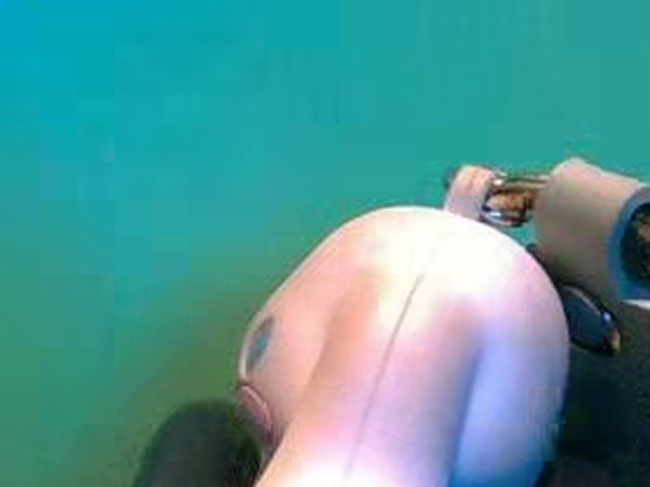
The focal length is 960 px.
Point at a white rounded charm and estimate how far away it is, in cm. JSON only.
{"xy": [400, 368], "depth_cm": 7.2}
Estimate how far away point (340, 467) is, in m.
0.069
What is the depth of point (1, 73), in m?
0.100
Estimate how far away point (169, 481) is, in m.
0.081
